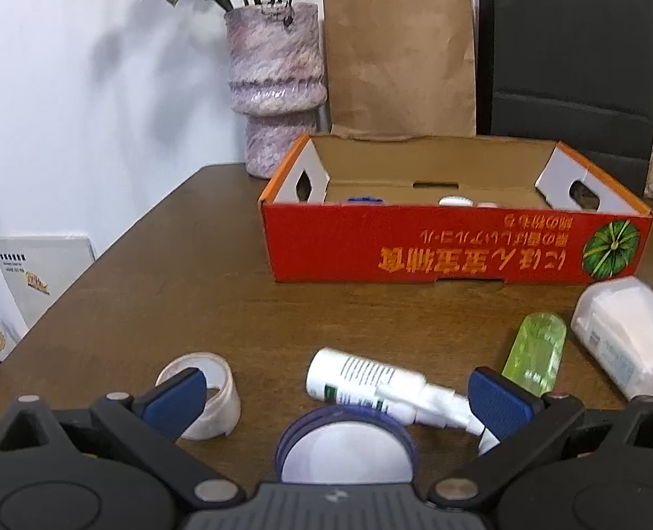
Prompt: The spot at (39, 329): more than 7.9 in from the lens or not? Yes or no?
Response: yes

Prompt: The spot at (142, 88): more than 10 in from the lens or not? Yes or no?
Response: yes

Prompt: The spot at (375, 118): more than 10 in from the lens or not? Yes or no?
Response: yes

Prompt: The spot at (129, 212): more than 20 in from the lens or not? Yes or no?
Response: yes

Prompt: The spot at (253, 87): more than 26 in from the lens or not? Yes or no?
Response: no

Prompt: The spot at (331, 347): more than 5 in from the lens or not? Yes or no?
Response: yes

